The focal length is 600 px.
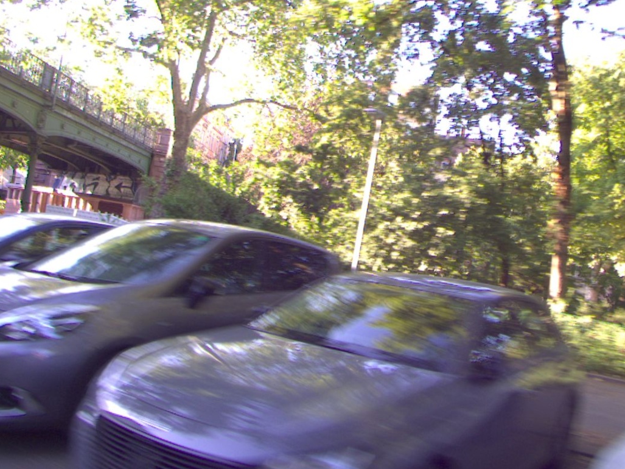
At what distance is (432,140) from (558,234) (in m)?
5.31

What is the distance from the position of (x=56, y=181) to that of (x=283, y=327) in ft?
159

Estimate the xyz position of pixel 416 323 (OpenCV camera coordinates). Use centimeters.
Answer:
(96, 79, 538)

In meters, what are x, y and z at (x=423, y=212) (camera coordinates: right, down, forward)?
(2.60, -0.48, 13.80)

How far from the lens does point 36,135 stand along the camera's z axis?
27367 mm

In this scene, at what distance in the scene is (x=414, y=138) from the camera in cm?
1672

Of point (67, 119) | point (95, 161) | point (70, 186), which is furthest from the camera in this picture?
point (70, 186)

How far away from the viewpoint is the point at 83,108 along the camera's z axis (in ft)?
103

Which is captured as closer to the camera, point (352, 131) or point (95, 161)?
point (352, 131)

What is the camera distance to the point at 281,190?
60.5ft

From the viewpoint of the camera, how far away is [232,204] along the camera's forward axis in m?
22.1

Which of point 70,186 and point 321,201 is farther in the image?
point 70,186

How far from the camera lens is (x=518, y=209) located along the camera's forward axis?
46.6ft

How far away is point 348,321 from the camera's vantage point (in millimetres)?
4965

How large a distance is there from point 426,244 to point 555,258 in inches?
112

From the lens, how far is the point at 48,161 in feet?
160

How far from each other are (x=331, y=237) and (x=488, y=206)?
498 cm

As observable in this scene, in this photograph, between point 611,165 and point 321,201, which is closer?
point 321,201

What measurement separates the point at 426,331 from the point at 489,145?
13776 millimetres

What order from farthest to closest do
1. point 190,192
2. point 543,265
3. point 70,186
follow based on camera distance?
point 70,186
point 190,192
point 543,265

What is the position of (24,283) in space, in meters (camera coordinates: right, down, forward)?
(-1.99, 0.33, 4.44)

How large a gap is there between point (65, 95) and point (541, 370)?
96.8ft

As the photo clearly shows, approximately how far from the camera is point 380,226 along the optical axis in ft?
46.7
